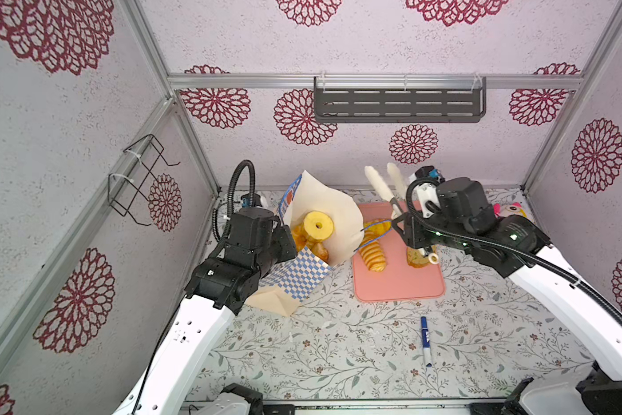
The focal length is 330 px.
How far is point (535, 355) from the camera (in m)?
0.857
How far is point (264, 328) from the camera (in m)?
0.902
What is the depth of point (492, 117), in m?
1.071
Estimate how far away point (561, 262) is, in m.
0.453
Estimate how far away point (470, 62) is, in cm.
92.9
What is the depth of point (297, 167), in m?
1.217
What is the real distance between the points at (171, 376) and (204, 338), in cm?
5.4
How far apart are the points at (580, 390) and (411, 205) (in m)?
0.367
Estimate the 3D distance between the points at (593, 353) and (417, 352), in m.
0.482
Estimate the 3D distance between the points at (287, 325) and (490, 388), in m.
0.540
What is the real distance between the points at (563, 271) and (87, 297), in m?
0.881
